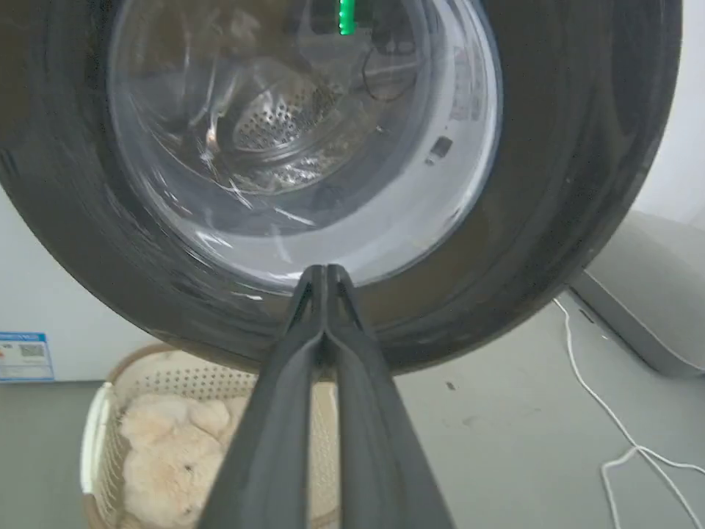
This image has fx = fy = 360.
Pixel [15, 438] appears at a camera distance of 451 millimetres.
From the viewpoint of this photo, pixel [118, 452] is 379 millimetres away.
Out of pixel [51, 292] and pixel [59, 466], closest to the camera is pixel [51, 292].
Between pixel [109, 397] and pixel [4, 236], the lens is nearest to pixel [4, 236].
